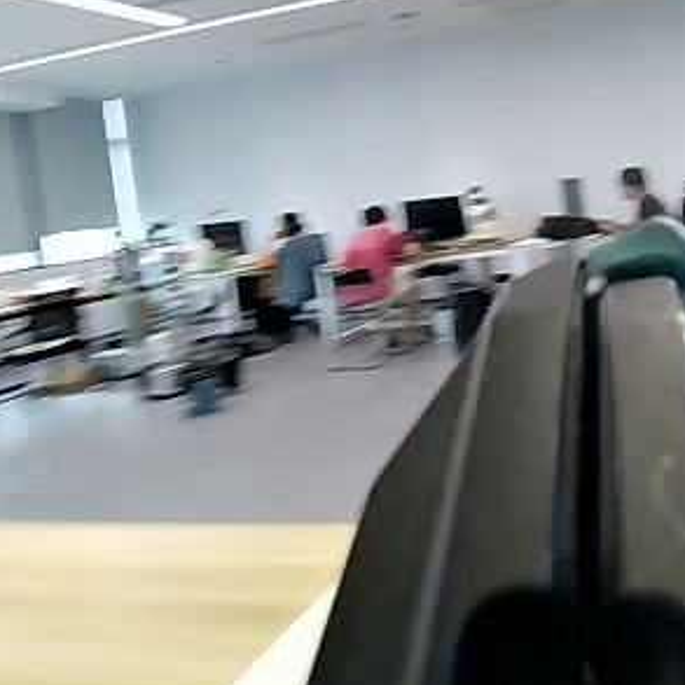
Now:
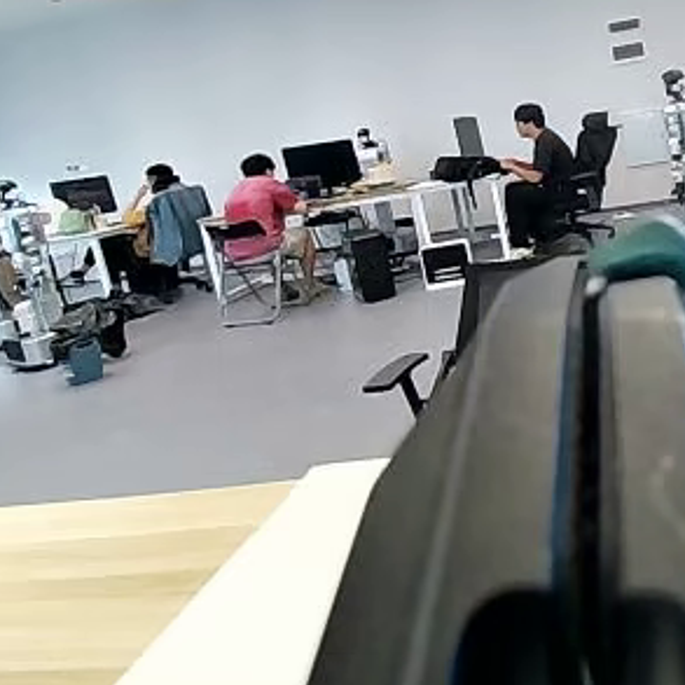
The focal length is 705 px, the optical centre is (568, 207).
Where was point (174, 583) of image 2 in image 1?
[272, 613]
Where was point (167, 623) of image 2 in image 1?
[262, 652]
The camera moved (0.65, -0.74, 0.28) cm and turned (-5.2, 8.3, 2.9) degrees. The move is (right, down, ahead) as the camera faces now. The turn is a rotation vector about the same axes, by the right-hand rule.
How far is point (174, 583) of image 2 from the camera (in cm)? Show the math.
Same point in image 1: (272, 613)
Lens distortion: small
Without the rotation = (272, 613) rotated by (5.2, -8.3, -2.9) degrees = (182, 574)
Parallax in y = 574 − 583 = -9 px, too small to triangulate
Depth by eye ≈ 69.3 cm
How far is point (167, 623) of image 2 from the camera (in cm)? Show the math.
Same point in image 1: (262, 652)
Lens distortion: small
Without the rotation = (262, 652) rotated by (5.2, -8.3, -2.9) degrees = (175, 613)
Parallax in y = 613 − 623 = -10 px
Pixels from centre = 613 − 207 = 406 px
Depth = (focal length × move down − pixels from centre × move ahead) ÷ parallax = (705 × (-0.74) − 406 × 0.28) ÷ (-10) = (-521.7 − 113.68) ÷ (-10) = -635.38 ÷ (-10) = 63.5 cm
